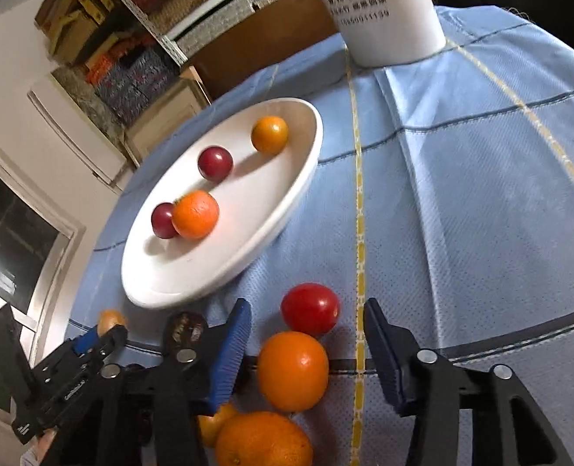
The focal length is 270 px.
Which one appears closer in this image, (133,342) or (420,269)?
(420,269)

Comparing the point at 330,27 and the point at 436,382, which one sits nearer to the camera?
the point at 436,382

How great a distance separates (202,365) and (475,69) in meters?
0.324

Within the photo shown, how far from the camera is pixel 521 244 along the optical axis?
0.328ft

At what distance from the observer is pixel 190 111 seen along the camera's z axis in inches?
44.66

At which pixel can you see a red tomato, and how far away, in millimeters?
(311,308), 128 millimeters

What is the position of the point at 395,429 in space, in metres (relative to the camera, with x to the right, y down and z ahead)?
(0.047, 0.089, 0.091)

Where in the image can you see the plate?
[219,262]

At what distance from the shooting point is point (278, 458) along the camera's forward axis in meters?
0.082

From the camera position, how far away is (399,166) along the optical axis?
17.6 cm

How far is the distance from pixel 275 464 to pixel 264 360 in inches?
2.03

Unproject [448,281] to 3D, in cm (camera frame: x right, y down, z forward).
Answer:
(8.1, 2.4, 11.7)

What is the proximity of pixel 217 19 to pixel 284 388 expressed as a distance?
130.2 centimetres

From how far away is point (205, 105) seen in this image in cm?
110.2

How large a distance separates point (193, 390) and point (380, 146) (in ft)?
0.673

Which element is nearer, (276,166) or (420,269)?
(420,269)

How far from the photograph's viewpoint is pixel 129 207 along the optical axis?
0.509 meters

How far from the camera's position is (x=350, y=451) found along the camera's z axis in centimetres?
9.4

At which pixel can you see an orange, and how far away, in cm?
(293, 369), 10.8 cm

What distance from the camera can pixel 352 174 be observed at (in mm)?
199
